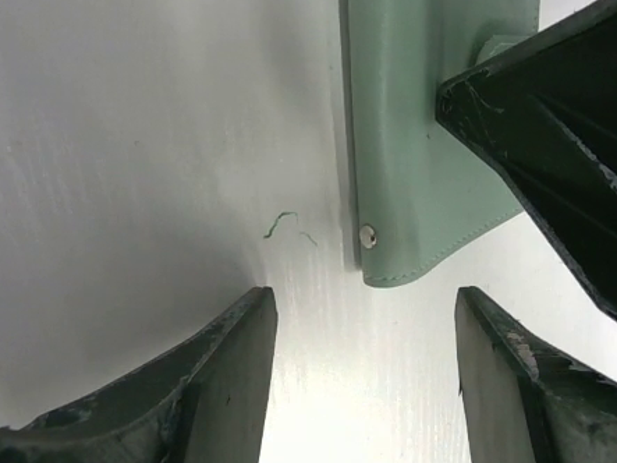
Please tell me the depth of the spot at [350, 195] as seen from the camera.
164 millimeters.
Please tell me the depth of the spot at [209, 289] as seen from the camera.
141 millimeters.
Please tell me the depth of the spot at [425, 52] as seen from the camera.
152 millimeters.
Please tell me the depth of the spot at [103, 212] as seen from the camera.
121 millimeters.
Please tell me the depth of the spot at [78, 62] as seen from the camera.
111 millimeters.
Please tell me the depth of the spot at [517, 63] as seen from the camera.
130 millimeters.
